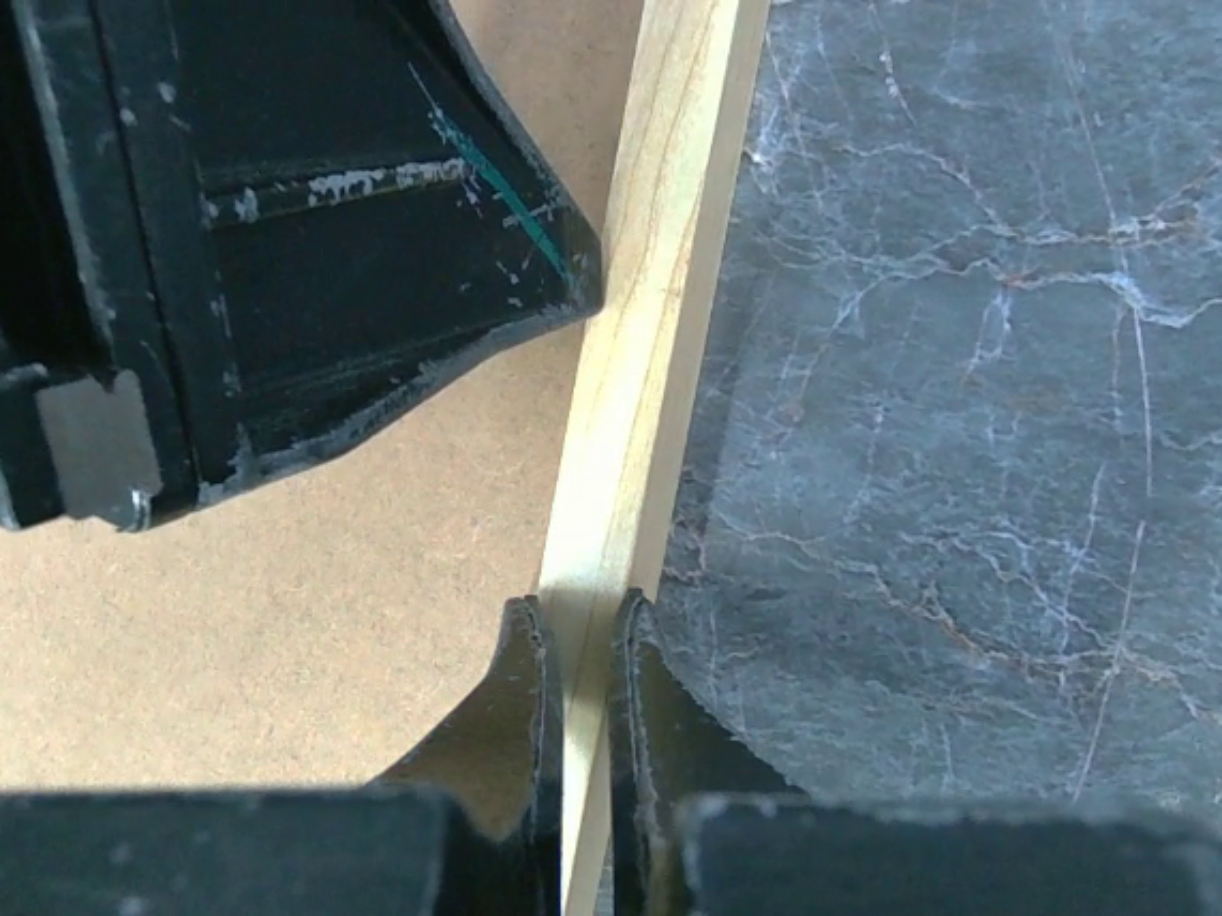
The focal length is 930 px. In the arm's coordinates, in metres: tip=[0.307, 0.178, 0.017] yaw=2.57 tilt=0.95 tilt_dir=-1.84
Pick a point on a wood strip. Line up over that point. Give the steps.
Wood strip: at (585, 572)
Going straight down, the gripper lands at: (619, 614)
Gap right in the image ~ 0.000 m
Gap up in the image ~ 0.009 m
Image right, in the arm's axes = (cos(yaw), sin(yaw)) = (cos(2.57), sin(2.57)) = (-0.841, 0.541)
Image up, in the arm's axes = (-sin(yaw), cos(yaw)) = (-0.541, -0.841)
Move = gap right * image right + gap up * image up = 0.000 * (-0.841, 0.541) + 0.009 * (-0.541, -0.841) = (-0.005, -0.008) m
Target = tip + move = (0.307, 0.178) + (-0.005, -0.008) = (0.302, 0.170) m
Length of the move = sqrt((-0.005)**2 + (-0.008)**2) = 0.009 m
Lined up already (within 0.02 m)? 0.009 < 0.02, so yes
